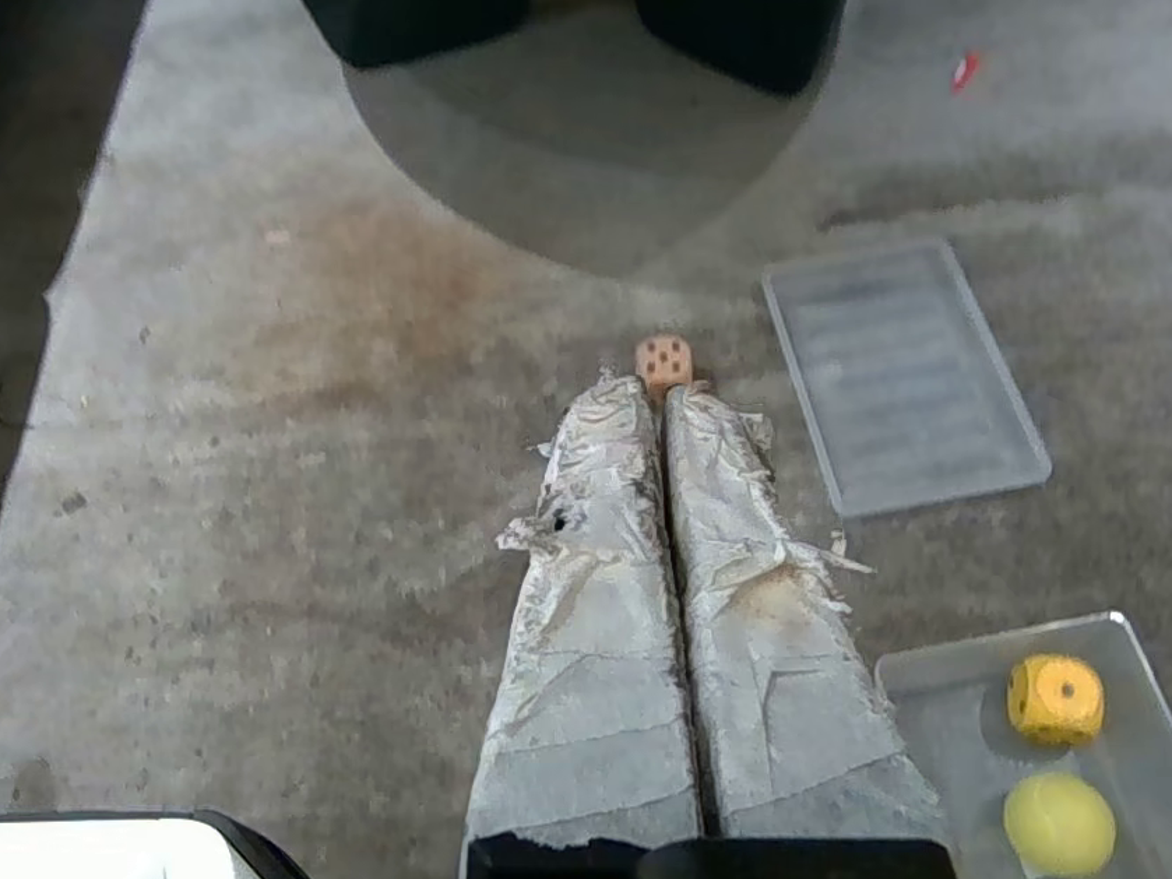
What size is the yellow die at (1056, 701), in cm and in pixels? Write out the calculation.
True size ≈ 6.8 cm
Edges: (1056, 654), (1056, 746)
Size in pixels = 746 − 654 = 92 px
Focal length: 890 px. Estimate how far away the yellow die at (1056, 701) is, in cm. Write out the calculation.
Distance from the camera = focal length × true size ÷ size in pixels = 890 × 6.8 ÷ 92 = 65.8 cm
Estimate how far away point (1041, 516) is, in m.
0.74
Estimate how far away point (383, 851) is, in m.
0.66
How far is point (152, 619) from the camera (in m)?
0.77
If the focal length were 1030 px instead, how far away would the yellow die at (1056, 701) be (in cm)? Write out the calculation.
Distance from the camera = focal length × true size ÷ size in pixels = 1030 × 6.8 ÷ 92 = 76.1 cm
